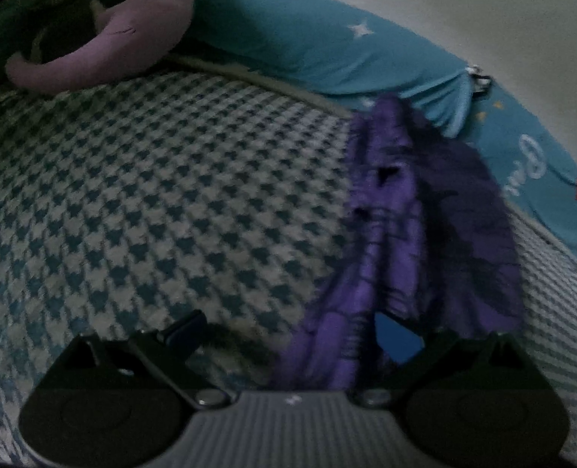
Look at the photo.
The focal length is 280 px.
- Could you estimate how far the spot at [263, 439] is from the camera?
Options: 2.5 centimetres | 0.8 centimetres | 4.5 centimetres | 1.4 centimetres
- 4.5 centimetres
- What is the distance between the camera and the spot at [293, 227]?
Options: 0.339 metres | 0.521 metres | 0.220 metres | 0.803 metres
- 0.220 metres
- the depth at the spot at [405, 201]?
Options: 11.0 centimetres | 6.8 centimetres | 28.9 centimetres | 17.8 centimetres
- 17.8 centimetres
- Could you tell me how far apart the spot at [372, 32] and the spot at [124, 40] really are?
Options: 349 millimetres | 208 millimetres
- 349 millimetres
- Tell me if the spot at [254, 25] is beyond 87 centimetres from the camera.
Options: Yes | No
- No
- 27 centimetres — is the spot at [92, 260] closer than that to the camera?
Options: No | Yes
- Yes
